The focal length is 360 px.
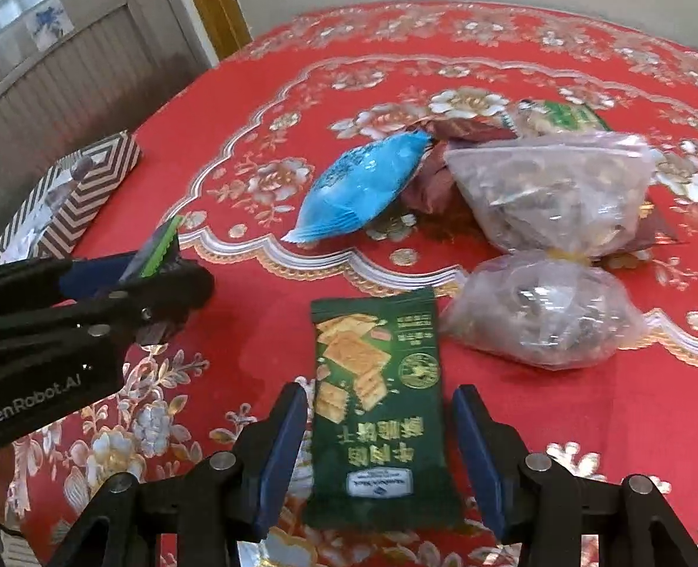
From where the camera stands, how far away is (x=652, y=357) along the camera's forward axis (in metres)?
0.109

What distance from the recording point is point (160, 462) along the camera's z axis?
5.36 inches

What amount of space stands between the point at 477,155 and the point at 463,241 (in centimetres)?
4.2

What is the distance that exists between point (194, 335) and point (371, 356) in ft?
0.313

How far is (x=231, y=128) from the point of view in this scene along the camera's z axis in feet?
0.975

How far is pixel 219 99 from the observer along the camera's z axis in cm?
36.0

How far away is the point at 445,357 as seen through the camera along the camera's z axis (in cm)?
13.4

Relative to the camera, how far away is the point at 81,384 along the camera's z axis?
2.88 inches

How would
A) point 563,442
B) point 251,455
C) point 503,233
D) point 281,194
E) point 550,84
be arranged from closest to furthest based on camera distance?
1. point 251,455
2. point 563,442
3. point 503,233
4. point 281,194
5. point 550,84

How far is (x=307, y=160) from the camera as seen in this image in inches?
9.12

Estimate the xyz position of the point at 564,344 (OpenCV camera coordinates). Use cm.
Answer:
(7.1, 1.9, 10.3)

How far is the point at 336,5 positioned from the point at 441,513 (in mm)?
786

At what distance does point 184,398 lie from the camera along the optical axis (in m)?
0.152

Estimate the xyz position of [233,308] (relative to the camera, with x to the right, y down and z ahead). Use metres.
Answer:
(-0.058, 0.012, 0.175)

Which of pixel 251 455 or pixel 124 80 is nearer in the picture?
pixel 251 455

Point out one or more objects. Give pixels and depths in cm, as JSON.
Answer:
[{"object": "dark-green pack", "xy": [383, 412], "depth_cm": 11.8}, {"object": "blue pack", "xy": [365, 183], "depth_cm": 16.7}]

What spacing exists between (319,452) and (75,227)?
0.305 meters

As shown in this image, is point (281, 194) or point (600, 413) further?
point (281, 194)
